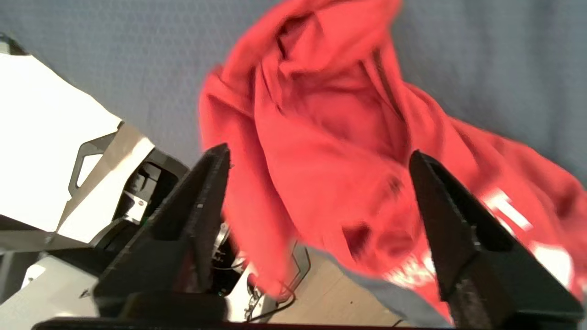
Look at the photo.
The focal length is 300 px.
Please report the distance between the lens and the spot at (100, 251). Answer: About 16.5 inches
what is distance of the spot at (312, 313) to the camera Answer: About 35.5 inches
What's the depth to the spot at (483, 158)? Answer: About 7.8 inches
